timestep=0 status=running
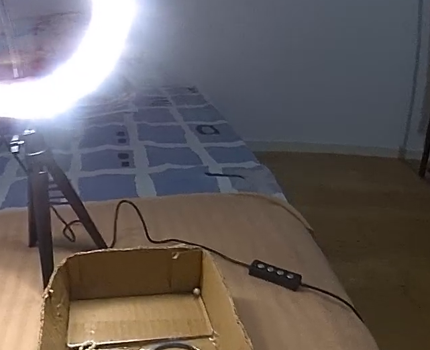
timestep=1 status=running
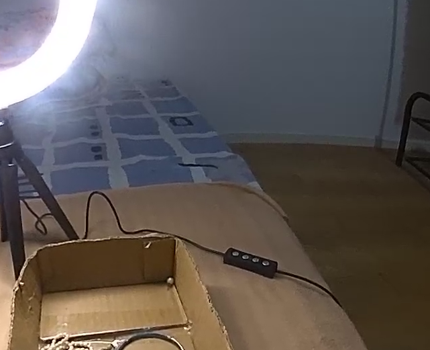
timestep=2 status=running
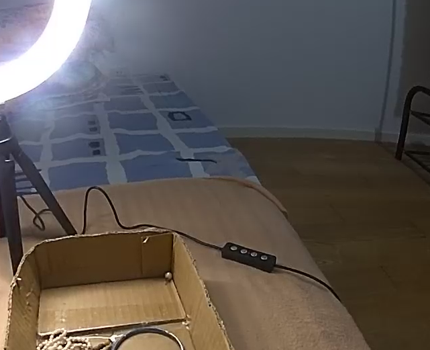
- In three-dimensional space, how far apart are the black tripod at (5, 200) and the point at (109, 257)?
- 14.1 cm.
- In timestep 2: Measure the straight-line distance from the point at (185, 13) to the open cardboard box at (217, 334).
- 155.9 cm.
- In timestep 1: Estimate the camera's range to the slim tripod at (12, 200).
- 43.8 cm.
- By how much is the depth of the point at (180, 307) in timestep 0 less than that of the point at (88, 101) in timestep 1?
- 76.7 cm.
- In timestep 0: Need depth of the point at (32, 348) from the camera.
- 37.3 cm.
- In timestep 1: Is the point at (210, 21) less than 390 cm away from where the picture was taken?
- Yes.
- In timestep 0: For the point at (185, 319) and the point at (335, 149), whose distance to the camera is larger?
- The point at (335, 149).
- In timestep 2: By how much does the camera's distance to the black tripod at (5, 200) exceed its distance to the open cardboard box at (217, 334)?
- 10.6 cm.
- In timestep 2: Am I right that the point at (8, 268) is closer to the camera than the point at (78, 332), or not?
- No.
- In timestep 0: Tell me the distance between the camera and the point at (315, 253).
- 60.1 cm.
